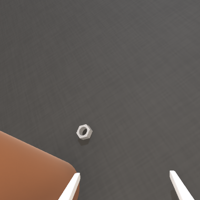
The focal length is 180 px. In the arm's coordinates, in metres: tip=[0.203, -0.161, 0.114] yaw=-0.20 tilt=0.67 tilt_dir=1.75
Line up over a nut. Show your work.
Nut: pixel (81, 130)
Going straight down, the gripper lands at: (132, 176)
Offset right in the picture ≈ -0.052 m
Offset up in the picture ≈ 0.044 m
Picture right, in the arm's axes = (cos(yaw), sin(yaw)) = (cos(-0.20), sin(-0.20)) = (0.980, -0.199)
Picture up, in the arm's axes = (-sin(yaw), cos(yaw)) = (0.199, 0.980)
Move = offset right · picture right + offset up · picture up = -0.052 · (0.980, -0.199) + 0.044 · (0.199, 0.980) = (-0.042, 0.053) m
Target = tip + move = (0.203, -0.161) + (-0.042, 0.053) = (0.161, -0.108) m
Length of the move = √((-0.042)² + 0.053²) = 0.068 m
Lined up to begin with (within 0.02 m)? 0.068 ≥ 0.02, so no
